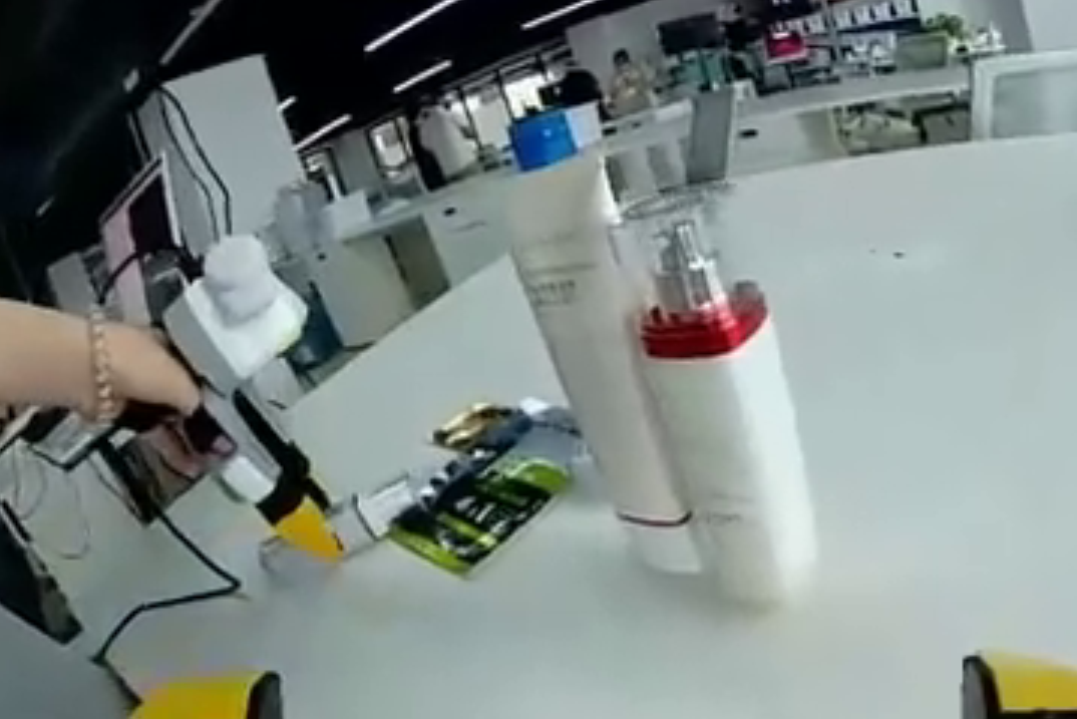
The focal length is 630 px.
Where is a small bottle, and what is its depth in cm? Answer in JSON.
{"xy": [723, 395], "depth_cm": 20.4}
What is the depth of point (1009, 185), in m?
0.643
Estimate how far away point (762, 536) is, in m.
0.230
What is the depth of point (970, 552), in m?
0.232
